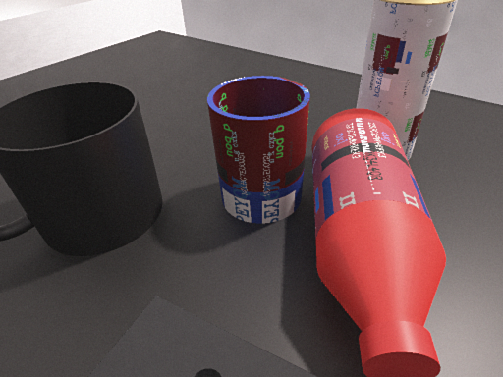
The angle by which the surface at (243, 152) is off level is 89 deg.
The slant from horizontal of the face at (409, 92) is 90 deg.
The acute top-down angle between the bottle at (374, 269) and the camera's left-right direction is 84 deg.
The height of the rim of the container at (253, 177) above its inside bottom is 80 millimetres.
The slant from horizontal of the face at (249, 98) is 89 deg.
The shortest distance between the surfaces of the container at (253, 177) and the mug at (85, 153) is 45 millimetres.
